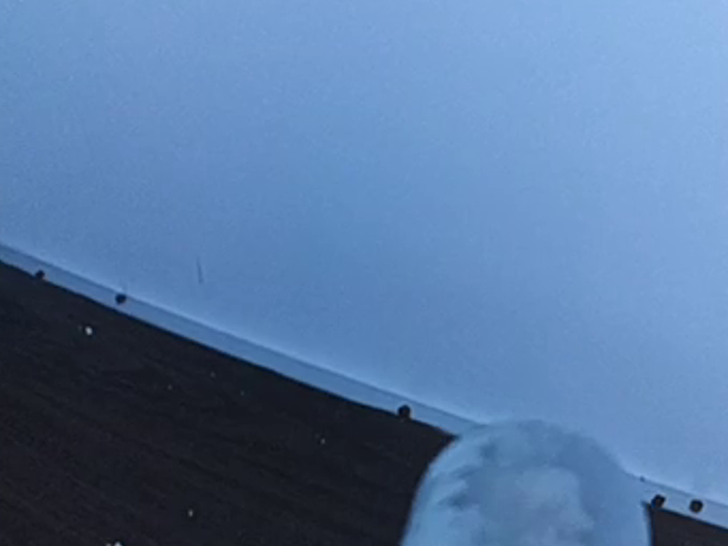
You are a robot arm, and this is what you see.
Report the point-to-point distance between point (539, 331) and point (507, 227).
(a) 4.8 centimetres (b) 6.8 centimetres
b
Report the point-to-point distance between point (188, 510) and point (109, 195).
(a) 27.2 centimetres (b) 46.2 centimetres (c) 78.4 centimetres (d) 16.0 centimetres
a
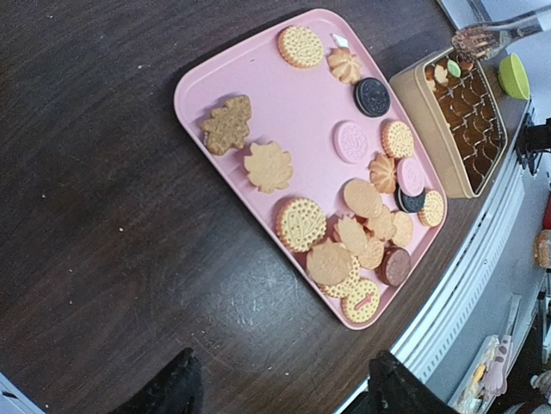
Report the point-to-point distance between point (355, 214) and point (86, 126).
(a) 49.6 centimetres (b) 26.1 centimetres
b
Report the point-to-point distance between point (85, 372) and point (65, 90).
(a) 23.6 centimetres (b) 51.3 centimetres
a
